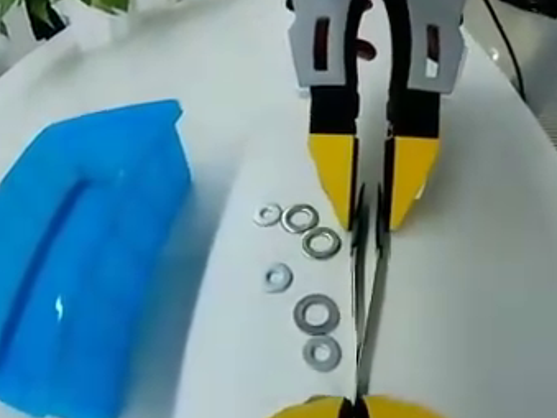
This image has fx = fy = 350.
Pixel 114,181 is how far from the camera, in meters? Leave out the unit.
0.228

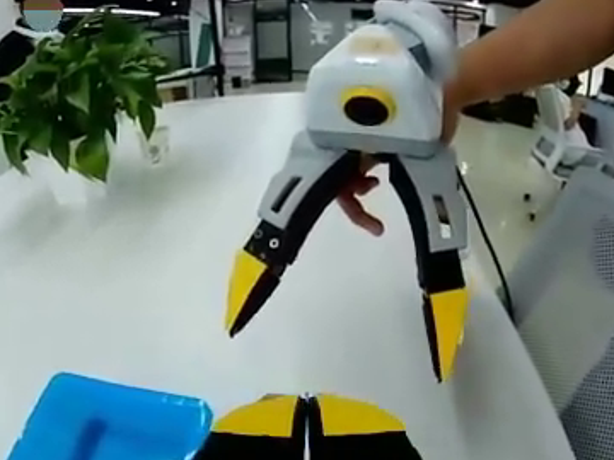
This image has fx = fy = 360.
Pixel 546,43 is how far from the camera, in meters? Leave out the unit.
0.211

